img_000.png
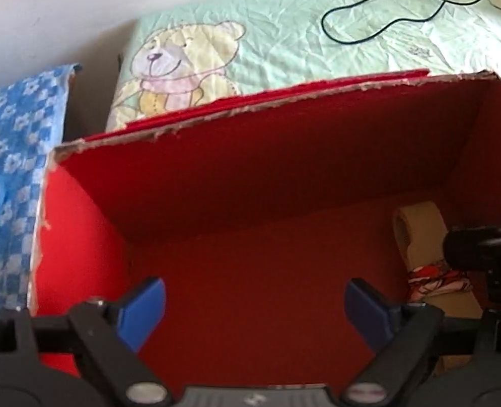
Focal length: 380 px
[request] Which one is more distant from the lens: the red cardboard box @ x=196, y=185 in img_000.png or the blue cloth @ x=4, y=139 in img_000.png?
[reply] blue cloth
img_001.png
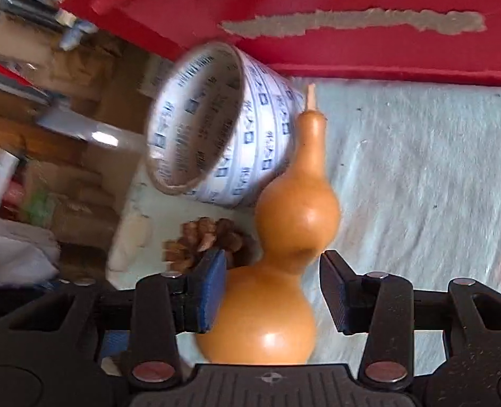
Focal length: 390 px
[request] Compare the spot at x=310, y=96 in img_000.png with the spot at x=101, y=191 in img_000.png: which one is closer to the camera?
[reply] spot at x=310, y=96 in img_000.png
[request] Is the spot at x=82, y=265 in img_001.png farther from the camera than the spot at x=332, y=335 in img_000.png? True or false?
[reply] true
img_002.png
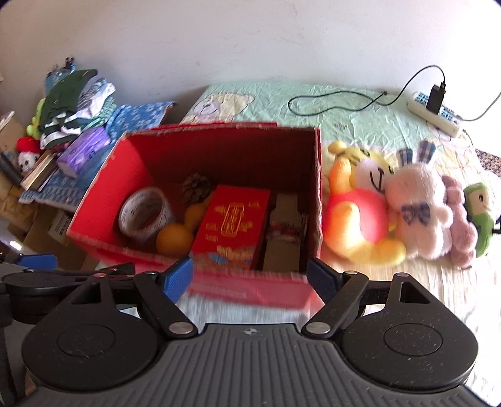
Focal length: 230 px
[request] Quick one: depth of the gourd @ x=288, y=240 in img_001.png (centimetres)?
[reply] 16.5
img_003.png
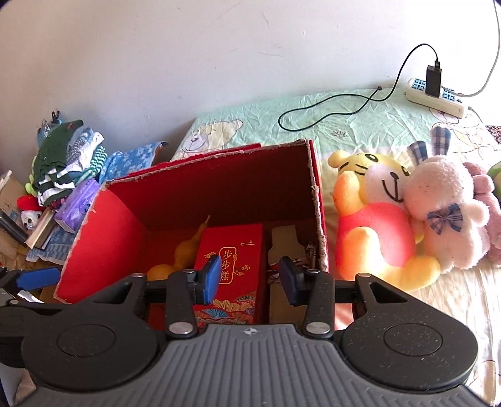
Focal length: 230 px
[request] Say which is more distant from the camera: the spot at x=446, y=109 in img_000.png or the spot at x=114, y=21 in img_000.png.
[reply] spot at x=114, y=21 in img_000.png
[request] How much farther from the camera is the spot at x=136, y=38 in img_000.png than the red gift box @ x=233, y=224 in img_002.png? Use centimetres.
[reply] 19.0
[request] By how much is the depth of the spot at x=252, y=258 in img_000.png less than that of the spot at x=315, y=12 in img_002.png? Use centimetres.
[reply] 12.5
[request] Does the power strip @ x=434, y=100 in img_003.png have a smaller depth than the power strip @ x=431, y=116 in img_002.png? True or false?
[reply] true
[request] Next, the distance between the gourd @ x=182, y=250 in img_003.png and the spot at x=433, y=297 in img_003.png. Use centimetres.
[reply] 32.7
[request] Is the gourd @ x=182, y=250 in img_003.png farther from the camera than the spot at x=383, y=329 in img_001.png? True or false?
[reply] true
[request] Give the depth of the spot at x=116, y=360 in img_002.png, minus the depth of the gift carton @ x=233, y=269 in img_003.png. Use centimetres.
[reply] -21.6
